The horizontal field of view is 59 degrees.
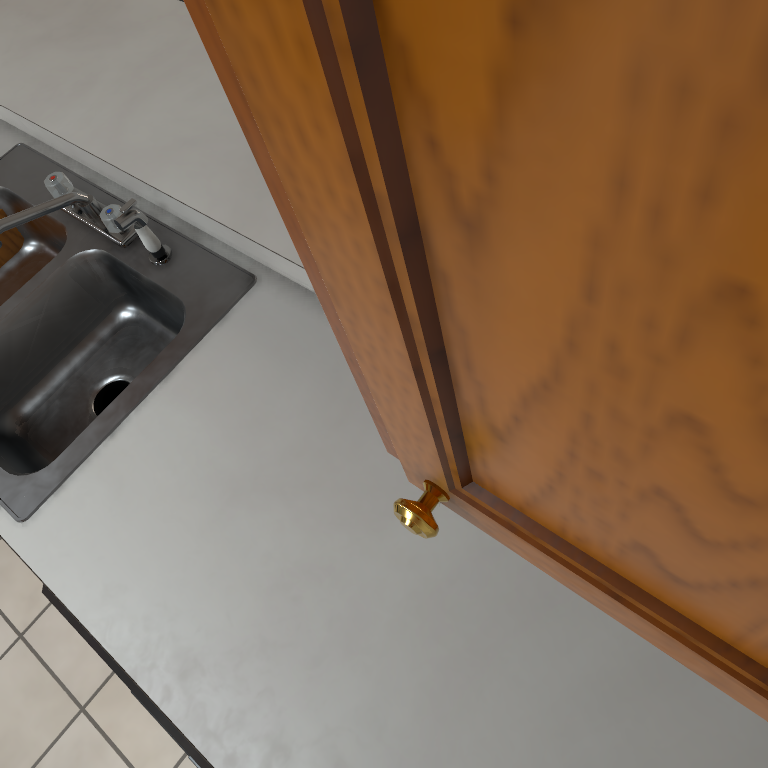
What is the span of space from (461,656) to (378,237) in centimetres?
72.8

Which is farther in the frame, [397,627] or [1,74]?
[1,74]

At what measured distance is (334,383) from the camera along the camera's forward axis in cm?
105.1

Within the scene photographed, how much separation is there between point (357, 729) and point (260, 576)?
23.3cm

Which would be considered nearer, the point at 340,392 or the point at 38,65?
the point at 340,392

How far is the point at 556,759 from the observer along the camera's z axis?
0.746 m

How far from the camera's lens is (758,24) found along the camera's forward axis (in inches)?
3.75

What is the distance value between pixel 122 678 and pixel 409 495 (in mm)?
489

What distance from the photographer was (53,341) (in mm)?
1358

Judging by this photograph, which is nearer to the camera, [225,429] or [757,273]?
[757,273]

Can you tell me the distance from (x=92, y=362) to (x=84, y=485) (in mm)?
426

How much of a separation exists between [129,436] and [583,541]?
35.60 inches

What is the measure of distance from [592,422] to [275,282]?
1.011 meters

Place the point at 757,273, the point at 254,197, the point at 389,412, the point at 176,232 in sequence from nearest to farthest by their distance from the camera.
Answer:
the point at 757,273, the point at 389,412, the point at 254,197, the point at 176,232

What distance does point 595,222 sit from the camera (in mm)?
148

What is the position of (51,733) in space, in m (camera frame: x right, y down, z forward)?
(-0.857, 0.901, 1.738)

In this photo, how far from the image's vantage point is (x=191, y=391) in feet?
3.596

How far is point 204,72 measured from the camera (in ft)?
4.314

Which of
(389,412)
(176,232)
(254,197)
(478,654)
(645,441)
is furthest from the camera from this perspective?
(176,232)

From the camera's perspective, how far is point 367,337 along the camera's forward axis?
26.9 cm

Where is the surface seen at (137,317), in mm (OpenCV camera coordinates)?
(-522, -141, 1428)

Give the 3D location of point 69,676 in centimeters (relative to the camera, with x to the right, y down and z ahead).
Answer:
(-84.2, 78.3, 180.4)

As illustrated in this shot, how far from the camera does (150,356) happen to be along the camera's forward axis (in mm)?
1372
